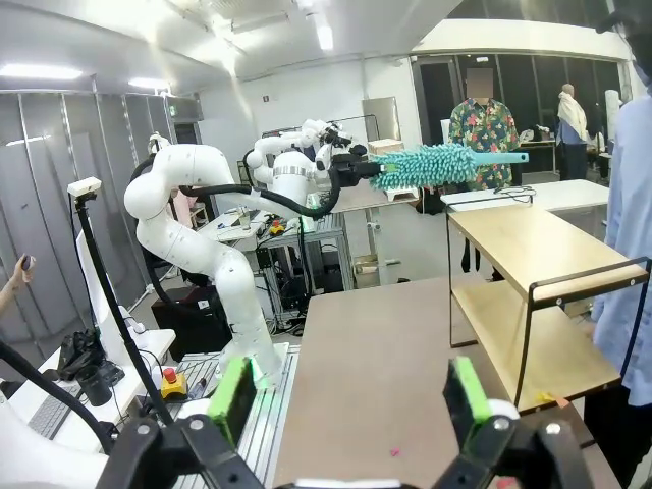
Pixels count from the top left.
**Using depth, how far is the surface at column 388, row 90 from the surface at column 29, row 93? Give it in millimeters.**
around 4282 millimeters

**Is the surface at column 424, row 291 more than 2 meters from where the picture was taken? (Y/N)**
N

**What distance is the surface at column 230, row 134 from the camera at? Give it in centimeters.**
around 502.4 centimeters

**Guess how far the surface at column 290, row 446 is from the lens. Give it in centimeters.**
around 67.2 centimeters

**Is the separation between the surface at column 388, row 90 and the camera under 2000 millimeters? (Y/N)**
N

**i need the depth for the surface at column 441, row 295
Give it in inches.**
around 41.3 inches

